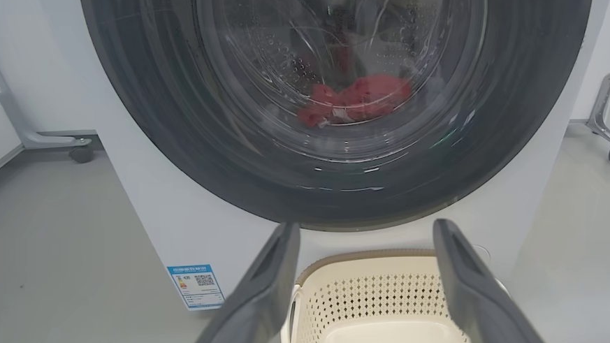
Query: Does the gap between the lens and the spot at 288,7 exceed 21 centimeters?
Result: yes
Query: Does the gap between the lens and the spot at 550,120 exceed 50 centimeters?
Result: no
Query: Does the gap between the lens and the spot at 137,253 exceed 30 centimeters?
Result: yes
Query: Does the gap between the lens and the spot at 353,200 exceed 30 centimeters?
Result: yes
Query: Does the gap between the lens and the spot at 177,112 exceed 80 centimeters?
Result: no
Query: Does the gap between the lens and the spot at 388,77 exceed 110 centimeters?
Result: no
